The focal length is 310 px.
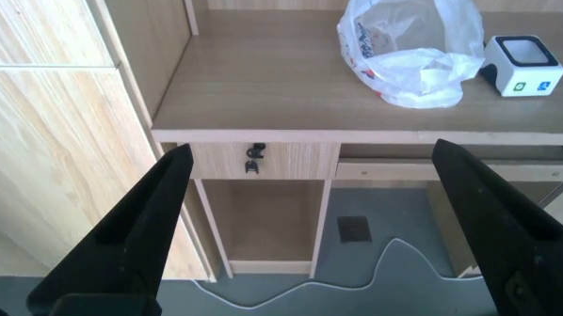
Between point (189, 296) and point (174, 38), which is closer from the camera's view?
point (174, 38)

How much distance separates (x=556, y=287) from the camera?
0.068 metres

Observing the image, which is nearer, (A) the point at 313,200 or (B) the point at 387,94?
(B) the point at 387,94

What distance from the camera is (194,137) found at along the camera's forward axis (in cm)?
51.0

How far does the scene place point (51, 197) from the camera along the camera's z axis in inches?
24.61

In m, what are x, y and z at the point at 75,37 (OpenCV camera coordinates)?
(-0.263, -0.154, 0.394)

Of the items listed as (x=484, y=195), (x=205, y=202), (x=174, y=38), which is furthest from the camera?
(x=205, y=202)

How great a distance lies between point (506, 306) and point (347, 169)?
0.523m

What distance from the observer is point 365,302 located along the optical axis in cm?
98.0

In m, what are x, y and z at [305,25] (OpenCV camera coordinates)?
(0.057, -0.315, 0.742)

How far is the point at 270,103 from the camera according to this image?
0.550m

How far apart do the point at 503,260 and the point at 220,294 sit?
1.018 meters

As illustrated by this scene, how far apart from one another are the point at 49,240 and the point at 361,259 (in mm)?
923

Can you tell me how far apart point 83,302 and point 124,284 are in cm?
1.2

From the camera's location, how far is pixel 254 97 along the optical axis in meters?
0.562

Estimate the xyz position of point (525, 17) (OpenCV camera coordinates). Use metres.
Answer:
(0.639, -0.369, 0.810)

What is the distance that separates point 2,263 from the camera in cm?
85.2

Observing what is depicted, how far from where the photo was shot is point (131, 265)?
0.260ft

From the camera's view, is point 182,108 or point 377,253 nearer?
point 182,108

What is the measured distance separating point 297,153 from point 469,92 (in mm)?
346

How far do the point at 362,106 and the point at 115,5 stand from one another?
405 millimetres

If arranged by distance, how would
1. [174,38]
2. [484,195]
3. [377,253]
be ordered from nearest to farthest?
[484,195] → [174,38] → [377,253]

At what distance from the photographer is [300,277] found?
40.24 inches
